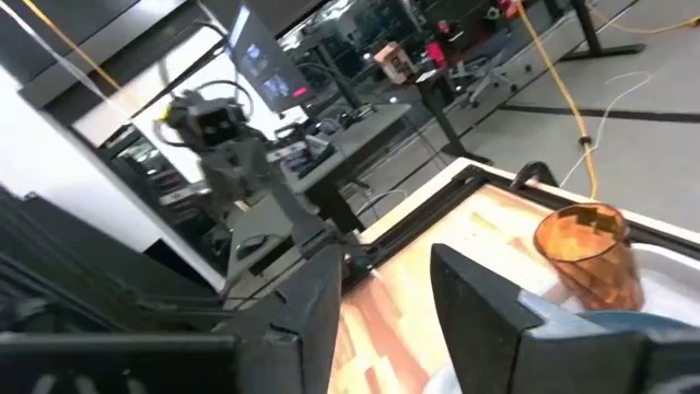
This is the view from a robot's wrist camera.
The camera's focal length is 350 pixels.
Q: How far left or right of the fingertips is the amber cup?
A) 10 inches right
B) 10 inches left
A: A
Q: Is the amber cup beyond where the jaws end up after a 6.9 inches advance along their pointing direction?
A) No
B) Yes
A: B
